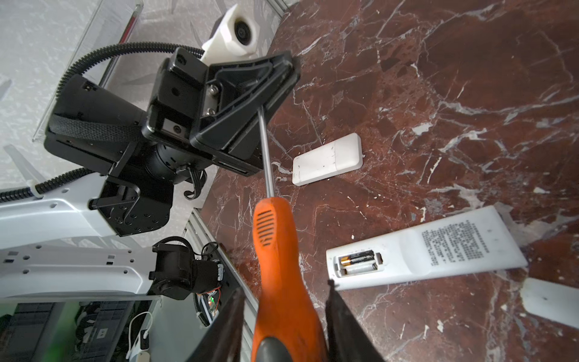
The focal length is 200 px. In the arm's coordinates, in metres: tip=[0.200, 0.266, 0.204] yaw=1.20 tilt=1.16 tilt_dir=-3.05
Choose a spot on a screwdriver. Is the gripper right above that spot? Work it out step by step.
Screwdriver: pixel (290, 302)
Going straight down, the gripper lands at: (414, 298)
Offset right in the image ≈ 0.023 m (as if seen from straight overhead; perspective puts the point's pixel left of the landing spot)
Offset up in the image ≈ -0.002 m
Image right, in the arm's axes = (cos(yaw), sin(yaw)) = (cos(1.20), sin(1.20)) = (0.362, 0.932)
Image up, in the arm's axes = (-sin(yaw), cos(yaw)) = (-0.932, 0.362)
Move = offset right × image right + offset up × image up = 0.023 × (0.362, 0.932) + (-0.002) × (-0.932, 0.362) = (0.010, 0.021) m
Goal = tip + move = (0.200, 0.266) + (0.010, 0.021) = (0.210, 0.287) m
Distance to move = √(0.010² + 0.021²) = 0.023 m
Lined up (within 0.02 m)? 0.023 ≥ 0.02, so no
